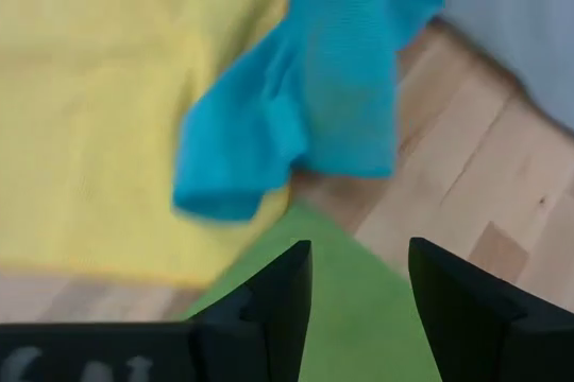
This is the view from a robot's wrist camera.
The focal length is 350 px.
Placing a thin print of this photo face down on a lightbox and looking down through the paper, which side would the yellow towel at 103,65 appear on: right or left?
Answer: right
Would panning the wrist camera slightly left bring the yellow towel at 103,65 nearer the image centre?
Answer: yes
